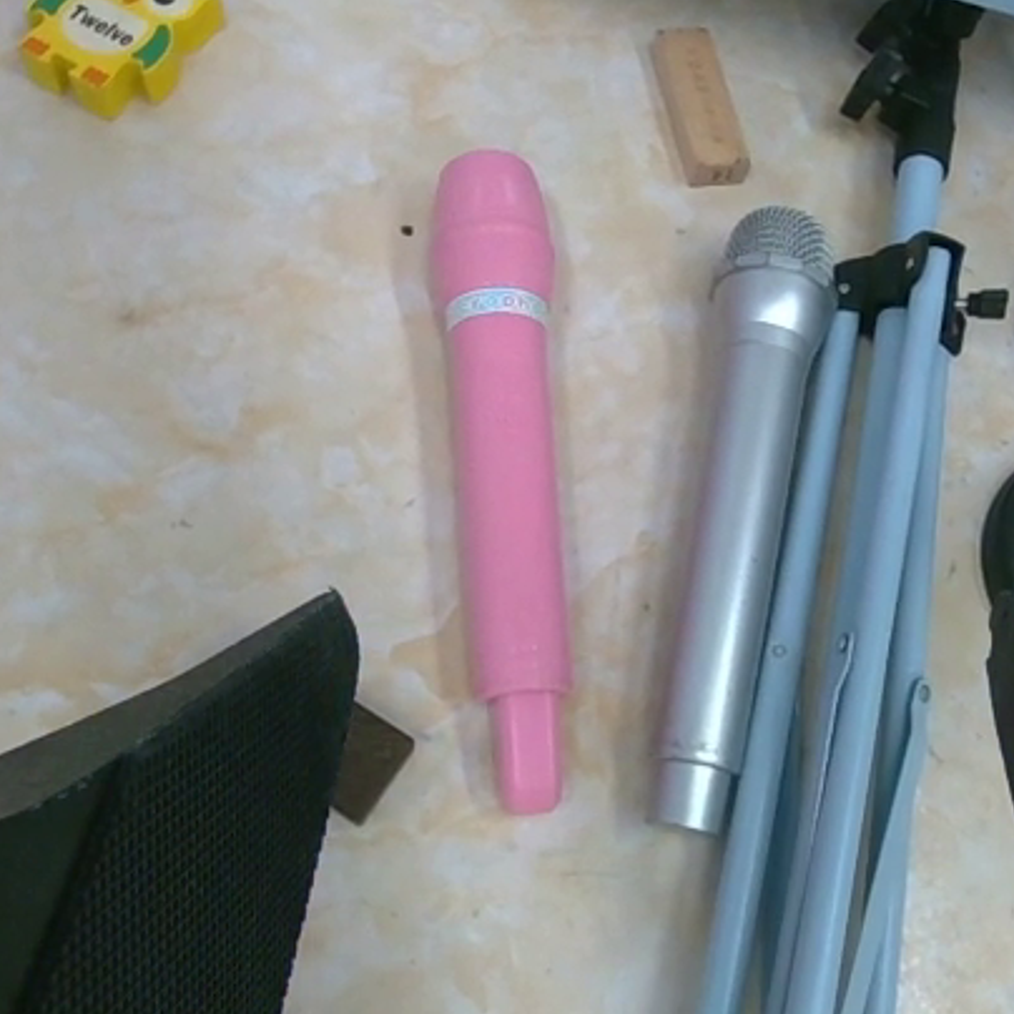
As the camera sees it, on which side, left or right, is the yellow owl block at (134, 16) free to be touched without a sideways swipe also catching the pink microphone at (488, 229)?
=> left
If the silver microphone at (776, 262) were slid straight toward the pink microphone at (488, 229), would it move right or left across the image?
=> left
For the longest reach from an image edge to the yellow owl block at (134, 16), should the arm enter from the left or right edge?
=> right
